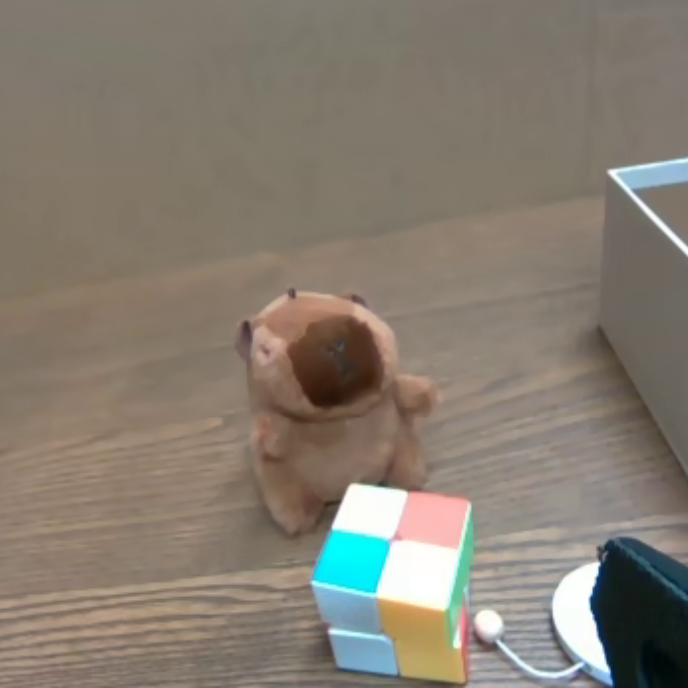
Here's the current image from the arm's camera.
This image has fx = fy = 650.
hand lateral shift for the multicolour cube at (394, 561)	1.6 inches right.
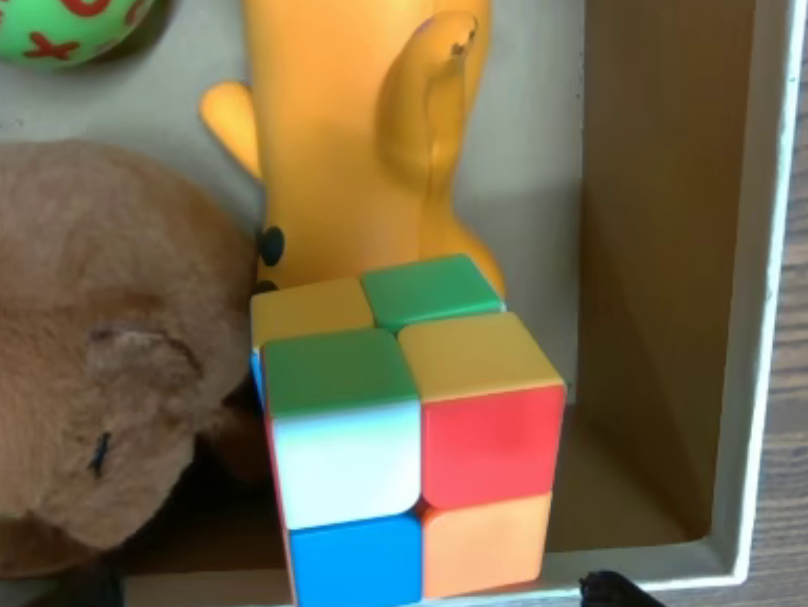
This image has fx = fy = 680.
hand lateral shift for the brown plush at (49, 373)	2.2 inches left.
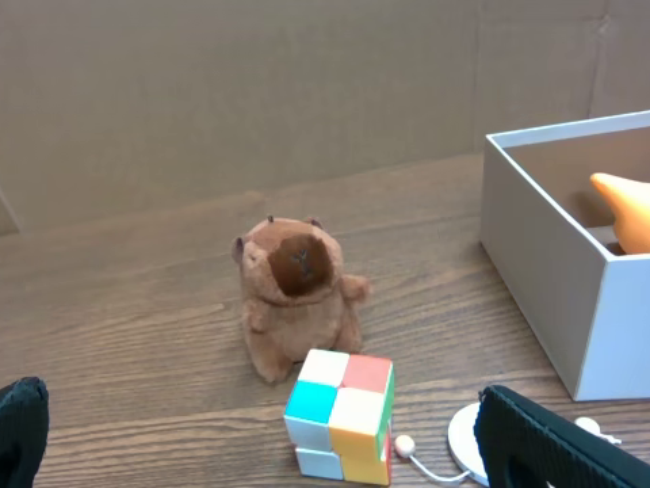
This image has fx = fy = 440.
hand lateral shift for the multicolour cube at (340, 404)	1.6 inches right.
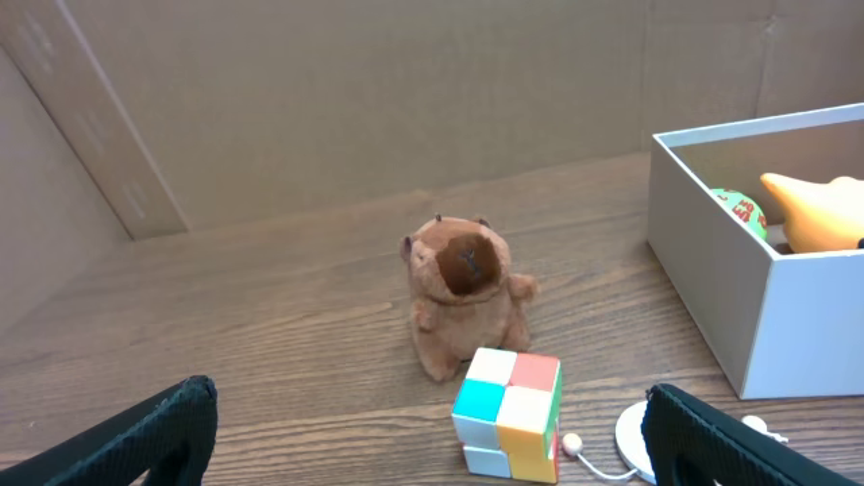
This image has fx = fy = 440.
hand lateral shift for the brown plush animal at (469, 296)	0.9 inches right.
